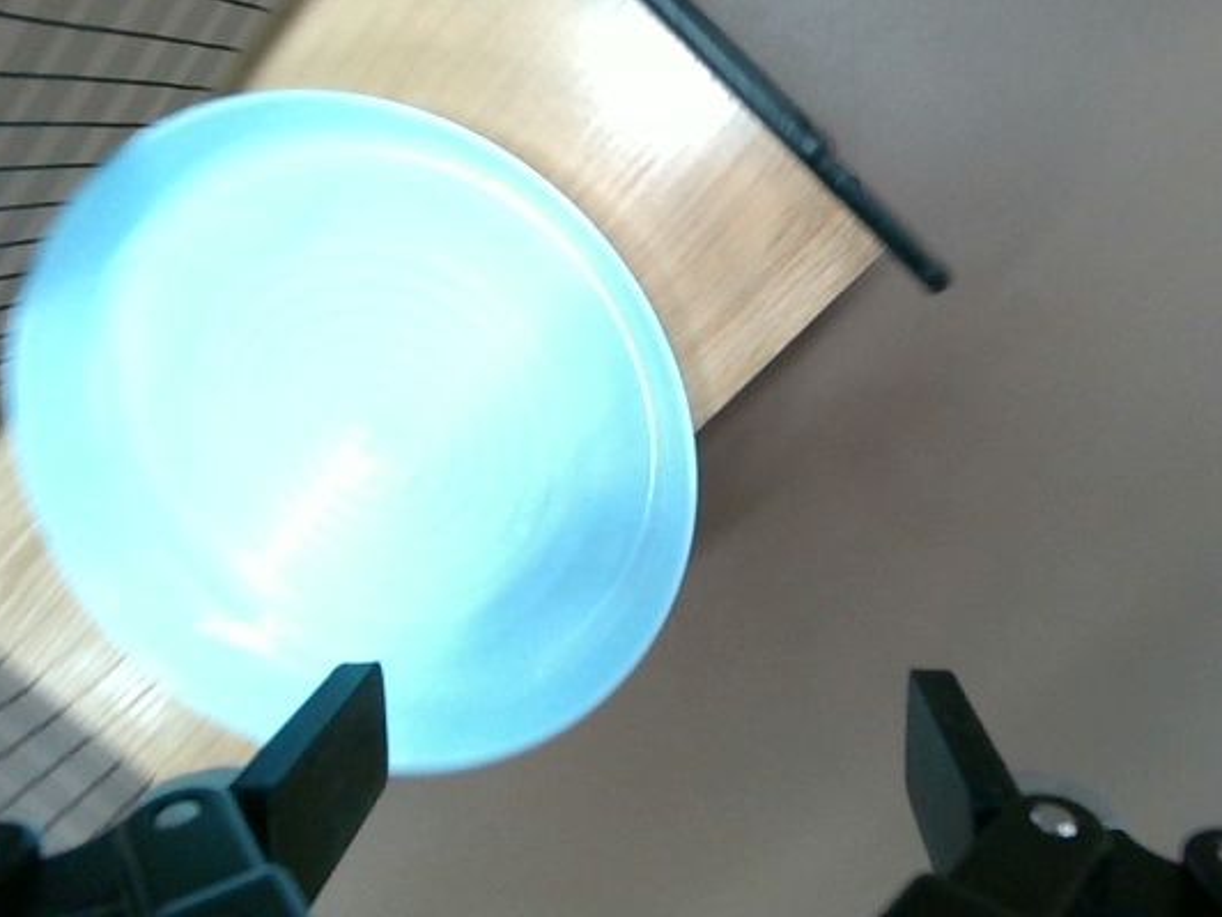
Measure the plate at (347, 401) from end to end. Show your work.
Physical span ~ 19.9 cm
Endpoints: (78, 195), (631, 670)
Apparent span = sqrt((631 - 78)**2 + (670 - 195)**2) = 729 px
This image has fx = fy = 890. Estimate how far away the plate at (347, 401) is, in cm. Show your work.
Distance from the camera = focal length * physical span / apparent span = 890 * 19.9 / 729 = 24.3 cm
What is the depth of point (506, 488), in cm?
25.7
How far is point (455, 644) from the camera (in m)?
0.271
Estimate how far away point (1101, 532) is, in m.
0.403
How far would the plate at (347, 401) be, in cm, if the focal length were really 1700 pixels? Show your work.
Distance from the camera = focal length * physical span / apparent span = 1700 * 19.9 / 729 = 46.4 cm
